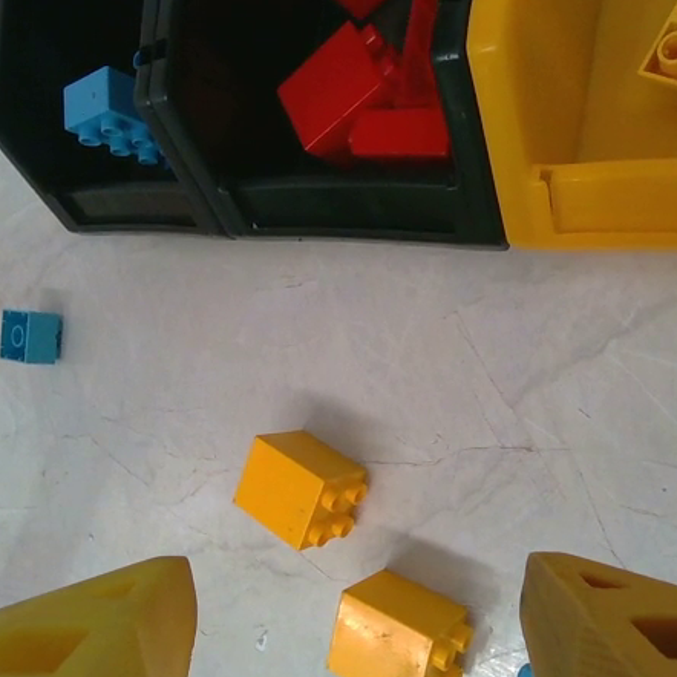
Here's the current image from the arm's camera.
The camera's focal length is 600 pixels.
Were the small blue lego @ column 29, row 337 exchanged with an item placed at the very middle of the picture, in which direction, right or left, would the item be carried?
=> left
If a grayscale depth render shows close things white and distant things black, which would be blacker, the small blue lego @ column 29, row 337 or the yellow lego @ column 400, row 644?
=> the small blue lego
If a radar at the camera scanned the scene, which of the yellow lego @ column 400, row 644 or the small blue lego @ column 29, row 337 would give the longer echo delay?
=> the small blue lego
